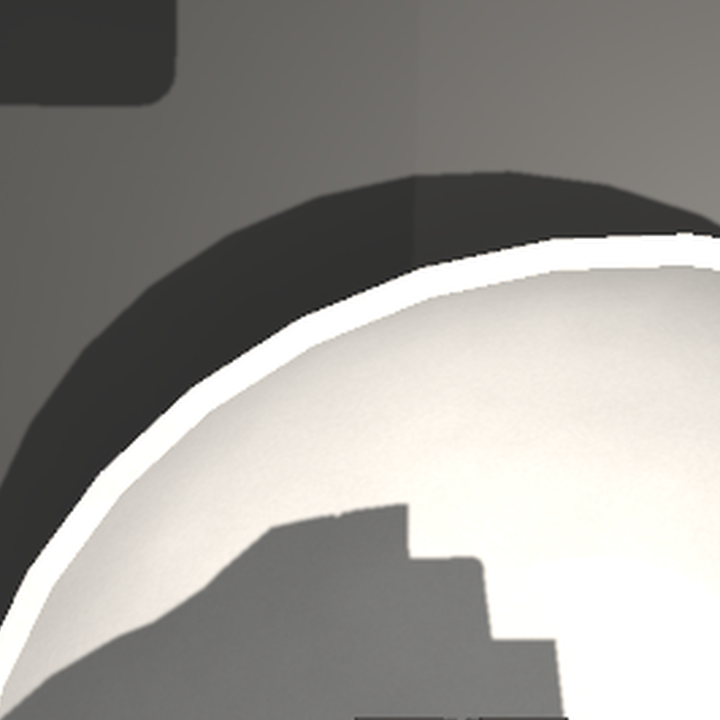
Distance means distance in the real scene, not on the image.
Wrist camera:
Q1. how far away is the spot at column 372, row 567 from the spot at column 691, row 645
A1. ~5 cm

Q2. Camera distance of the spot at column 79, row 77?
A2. ~17 cm

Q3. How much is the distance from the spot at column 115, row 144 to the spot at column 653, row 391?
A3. ~9 cm

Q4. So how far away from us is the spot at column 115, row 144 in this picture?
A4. ~17 cm

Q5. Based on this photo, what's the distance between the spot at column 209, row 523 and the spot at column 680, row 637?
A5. ~7 cm

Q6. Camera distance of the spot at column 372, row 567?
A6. ~16 cm

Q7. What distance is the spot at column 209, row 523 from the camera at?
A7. ~14 cm

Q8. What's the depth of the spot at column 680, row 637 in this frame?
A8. ~16 cm

